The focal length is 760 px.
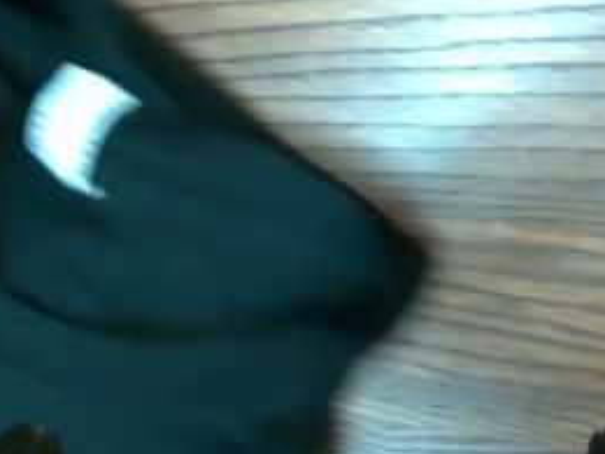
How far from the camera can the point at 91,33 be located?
260mm

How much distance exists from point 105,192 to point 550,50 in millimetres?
159

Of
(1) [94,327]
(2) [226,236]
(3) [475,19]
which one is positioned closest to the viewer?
(3) [475,19]

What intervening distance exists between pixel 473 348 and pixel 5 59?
0.19 metres

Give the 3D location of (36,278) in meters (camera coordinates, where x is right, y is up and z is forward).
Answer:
(-0.099, -0.019, 0.286)

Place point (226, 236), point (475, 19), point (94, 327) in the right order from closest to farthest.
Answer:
point (475, 19) < point (226, 236) < point (94, 327)

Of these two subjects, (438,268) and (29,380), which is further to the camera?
(29,380)

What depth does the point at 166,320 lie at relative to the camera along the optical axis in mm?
278

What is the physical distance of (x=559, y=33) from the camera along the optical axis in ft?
0.77

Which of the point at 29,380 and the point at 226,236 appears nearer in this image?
the point at 226,236

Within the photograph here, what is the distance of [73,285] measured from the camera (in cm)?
28.4

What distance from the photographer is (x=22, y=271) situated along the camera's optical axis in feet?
0.94

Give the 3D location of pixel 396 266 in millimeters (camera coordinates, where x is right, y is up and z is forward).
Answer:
(32, -13, 257)

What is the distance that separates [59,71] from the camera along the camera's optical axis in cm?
26.1

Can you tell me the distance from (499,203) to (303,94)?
2.98 inches

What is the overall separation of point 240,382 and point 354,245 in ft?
0.22

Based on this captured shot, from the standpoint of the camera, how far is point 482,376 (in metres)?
0.26

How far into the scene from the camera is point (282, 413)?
0.896 feet

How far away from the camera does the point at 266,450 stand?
27.8 cm

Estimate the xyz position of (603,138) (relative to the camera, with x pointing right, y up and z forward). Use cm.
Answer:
(9.6, 2.8, 23.7)

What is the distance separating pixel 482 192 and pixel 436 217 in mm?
18

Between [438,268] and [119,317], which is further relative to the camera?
[119,317]
